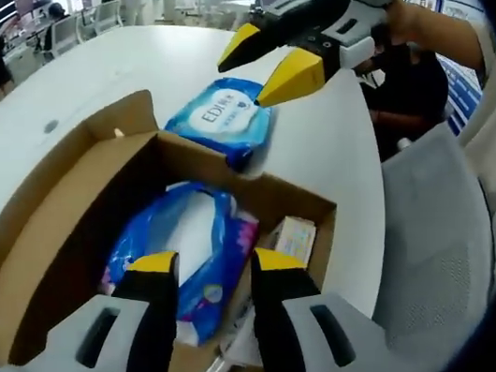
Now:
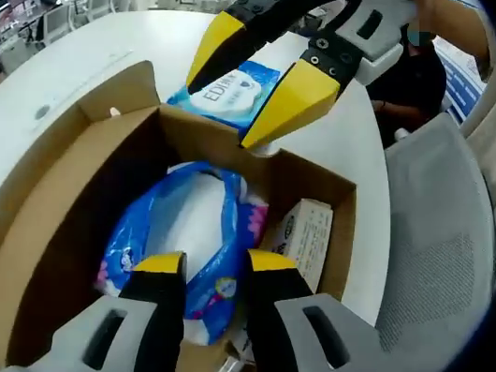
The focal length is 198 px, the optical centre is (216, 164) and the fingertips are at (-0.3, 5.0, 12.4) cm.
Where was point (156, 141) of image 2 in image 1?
[155, 162]
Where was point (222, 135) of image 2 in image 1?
[213, 160]
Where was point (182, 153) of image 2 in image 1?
[179, 174]
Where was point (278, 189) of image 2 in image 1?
[264, 208]
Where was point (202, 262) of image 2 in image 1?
[193, 269]
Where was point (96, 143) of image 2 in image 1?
[102, 163]
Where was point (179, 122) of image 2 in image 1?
[175, 146]
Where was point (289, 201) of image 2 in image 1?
[274, 219]
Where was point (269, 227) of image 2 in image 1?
[257, 241]
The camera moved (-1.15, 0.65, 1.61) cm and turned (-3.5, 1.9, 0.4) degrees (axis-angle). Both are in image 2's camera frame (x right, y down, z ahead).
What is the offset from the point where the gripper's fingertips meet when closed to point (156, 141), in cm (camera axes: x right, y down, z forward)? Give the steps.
In image 1: (155, 162)
Lens distortion: small
Without the rotation = (155, 162) rotated by (3.5, -1.9, -0.4) degrees = (148, 150)
Parallax in y = 150 − 141 = 9 px, too small to triangulate
Estimated depth ≈ 14.7 cm
Right of the camera ≈ -4.6 cm
Down from the camera ≈ -1.8 cm
Offset = (right, down, depth) − fingertips = (-4.6, -1.8, 14.7) − (-0.3, 5.0, 12.4) = (-4.3, -6.8, 2.3) cm
Between the fingers? no
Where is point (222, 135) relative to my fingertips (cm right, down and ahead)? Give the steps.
In image 1: (213, 160)
Lens distortion: small
Without the rotation = (213, 160) rotated by (3.5, -1.9, -0.4) degrees = (206, 148)
Parallax in x = 206 − 222 = -16 px
Pixels from centre = 206 − 216 = -10 px
Depth = (focal length × move right − pixels from centre × move ahead) ÷ parallax = (198 × (-1.15) − (-10) × 1.61) ÷ (-16) = (-227.7 − (-16.1)) ÷ (-16) = -211.6 ÷ (-16) = 13.2 cm
Right of the camera = (x − centre x) × depth ÷ focal length = (222 − 216) × 13.2 ÷ 198 = 0.4 cm
Down from the camera = (y − centre y) × depth ÷ focal length = (135 − 164) × 13.2 ÷ 198 = -1.9 cm
Offset = (right, down, depth) − fingertips = (0.4, -1.9, 13.2) − (-0.3, 5.0, 12.4) = (0.7, -6.9, 0.8) cm
Between the fingers? no
